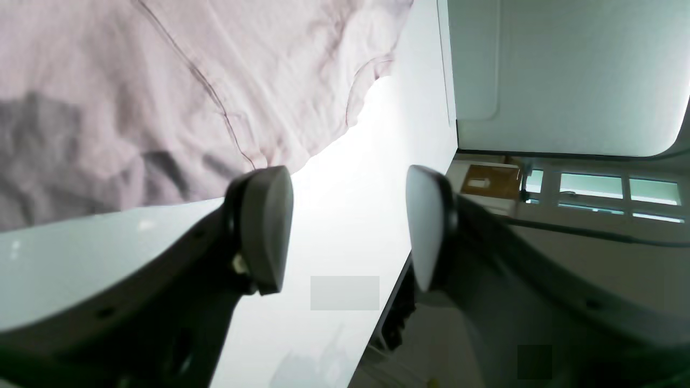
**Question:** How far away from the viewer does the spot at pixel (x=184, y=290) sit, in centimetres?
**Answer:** Around 6.3 centimetres

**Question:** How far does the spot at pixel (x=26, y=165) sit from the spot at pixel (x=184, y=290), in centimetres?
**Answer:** Around 15.9 centimetres

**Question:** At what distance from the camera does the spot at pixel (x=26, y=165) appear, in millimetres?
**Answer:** Around 149 millimetres

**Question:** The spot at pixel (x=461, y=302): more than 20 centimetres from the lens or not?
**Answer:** Nope

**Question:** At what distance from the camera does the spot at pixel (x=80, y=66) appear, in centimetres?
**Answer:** Around 15.9 centimetres

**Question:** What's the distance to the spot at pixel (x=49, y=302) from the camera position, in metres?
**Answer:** Around 0.168 metres

